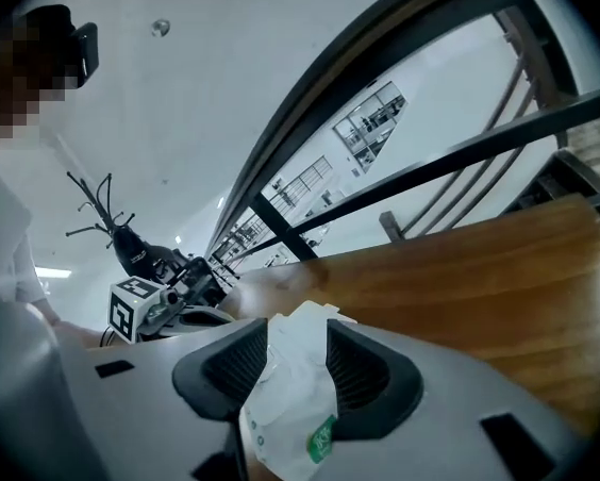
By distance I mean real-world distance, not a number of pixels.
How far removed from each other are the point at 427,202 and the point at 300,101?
188.1 centimetres

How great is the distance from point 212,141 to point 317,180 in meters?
4.317

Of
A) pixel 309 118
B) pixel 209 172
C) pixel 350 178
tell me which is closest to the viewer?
pixel 309 118

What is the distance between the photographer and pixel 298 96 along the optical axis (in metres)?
0.204

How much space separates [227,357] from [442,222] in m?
2.157

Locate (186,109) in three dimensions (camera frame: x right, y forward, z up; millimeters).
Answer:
(-2226, 2223, 2605)

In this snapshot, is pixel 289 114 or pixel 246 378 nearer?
pixel 246 378

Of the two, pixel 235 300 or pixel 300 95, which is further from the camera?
pixel 235 300

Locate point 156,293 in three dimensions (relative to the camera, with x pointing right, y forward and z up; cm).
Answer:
(-21.3, 18.5, -7.9)

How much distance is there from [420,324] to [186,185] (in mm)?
4995

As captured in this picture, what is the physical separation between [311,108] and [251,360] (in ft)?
1.024

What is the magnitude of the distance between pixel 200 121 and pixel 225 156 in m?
1.360

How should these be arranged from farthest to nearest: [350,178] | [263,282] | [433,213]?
[350,178] → [433,213] → [263,282]

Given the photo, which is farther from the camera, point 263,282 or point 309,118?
point 263,282

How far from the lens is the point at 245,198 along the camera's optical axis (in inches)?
19.49

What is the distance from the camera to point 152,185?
9.600ft

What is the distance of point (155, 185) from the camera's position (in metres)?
2.995

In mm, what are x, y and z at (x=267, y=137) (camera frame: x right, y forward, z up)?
(-65, 288, 207)

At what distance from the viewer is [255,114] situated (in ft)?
12.868

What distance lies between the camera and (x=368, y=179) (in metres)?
1.763

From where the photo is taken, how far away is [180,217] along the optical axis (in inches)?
153.91

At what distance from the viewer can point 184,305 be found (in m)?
0.225

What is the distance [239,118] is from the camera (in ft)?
11.990
